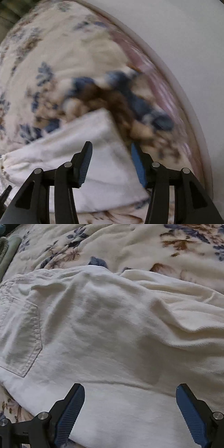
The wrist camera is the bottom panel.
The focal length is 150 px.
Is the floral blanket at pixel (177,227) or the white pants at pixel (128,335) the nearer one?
The white pants.
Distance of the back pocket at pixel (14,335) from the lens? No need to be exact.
Approx. 212 mm.
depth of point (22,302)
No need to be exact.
Approx. 224 mm.
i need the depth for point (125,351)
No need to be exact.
Approx. 150 mm.
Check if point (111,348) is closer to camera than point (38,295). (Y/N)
Y.
